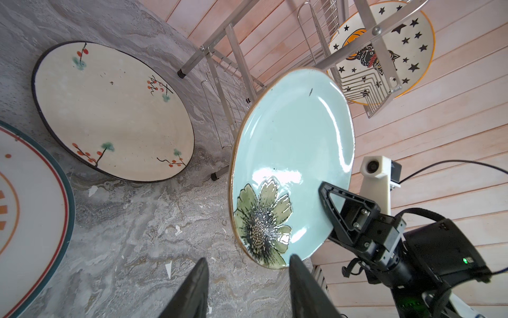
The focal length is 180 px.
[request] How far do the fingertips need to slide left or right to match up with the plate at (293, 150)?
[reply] Right 2.0 inches
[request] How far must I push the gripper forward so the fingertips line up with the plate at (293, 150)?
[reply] 4.6 inches
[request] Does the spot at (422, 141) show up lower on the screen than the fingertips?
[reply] No
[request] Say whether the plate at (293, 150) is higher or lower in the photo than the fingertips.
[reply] Higher
